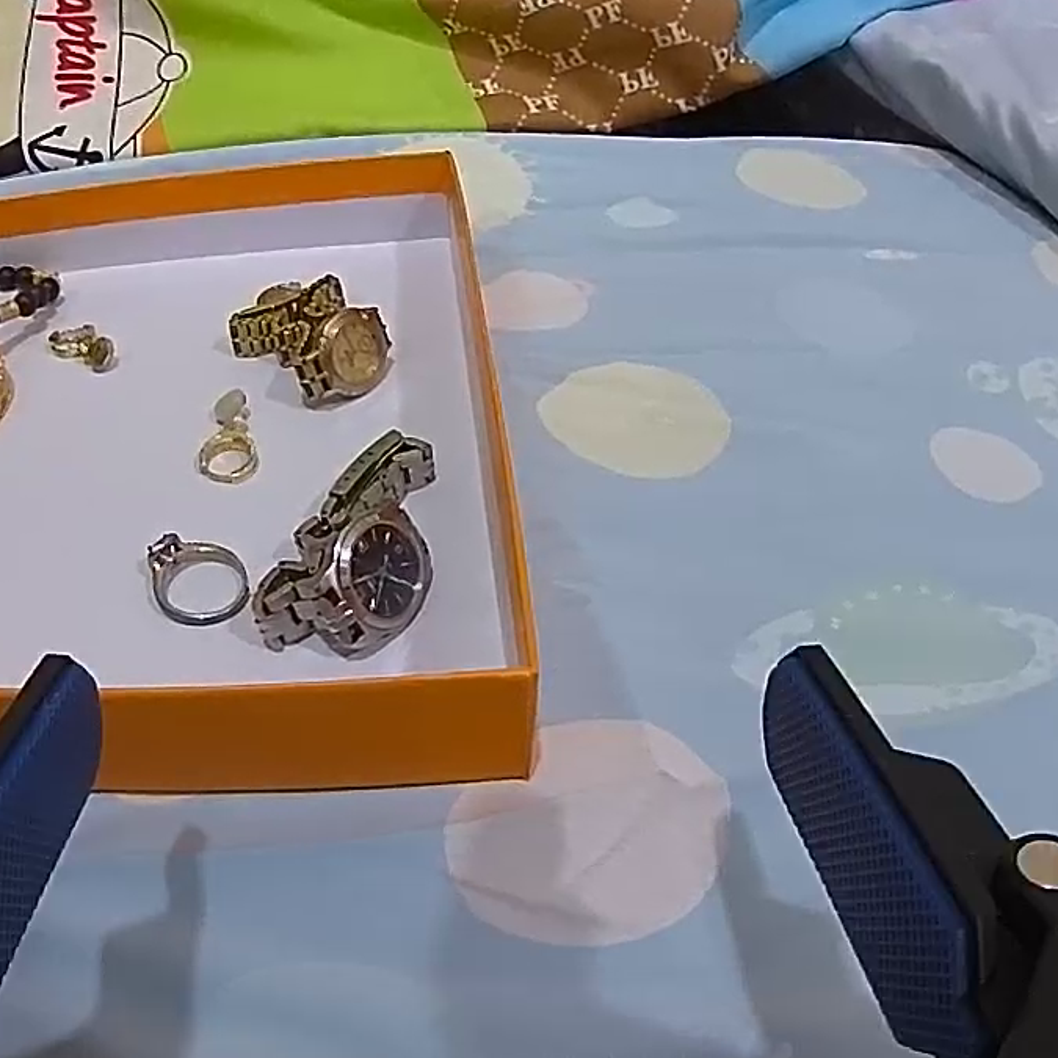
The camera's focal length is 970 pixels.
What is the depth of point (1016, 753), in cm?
15.2
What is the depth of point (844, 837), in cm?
8.3
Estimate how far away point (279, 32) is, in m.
0.457
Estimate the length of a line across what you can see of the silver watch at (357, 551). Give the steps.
Real span ≈ 3.1 cm
Edge pixels: (307, 517), (425, 598)
Span in pixels = √((425 - 307)² + (598 - 517)²) = 143 px
